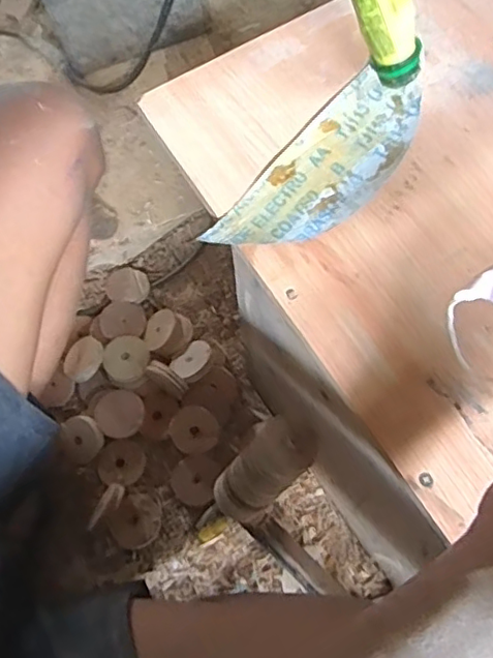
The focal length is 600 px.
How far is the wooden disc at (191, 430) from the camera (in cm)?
64.0
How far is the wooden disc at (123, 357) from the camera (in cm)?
67.3
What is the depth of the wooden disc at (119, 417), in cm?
65.7
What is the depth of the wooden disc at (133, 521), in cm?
61.0
